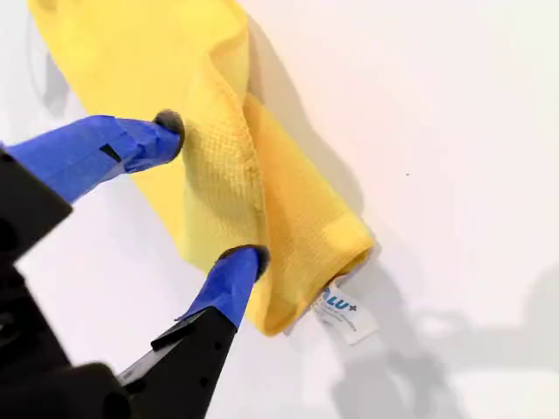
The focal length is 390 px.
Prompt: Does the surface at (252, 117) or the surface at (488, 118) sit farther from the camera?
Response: surface at (252, 117)

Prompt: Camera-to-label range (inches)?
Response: 7.5

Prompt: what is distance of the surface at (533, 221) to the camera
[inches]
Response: 5.9

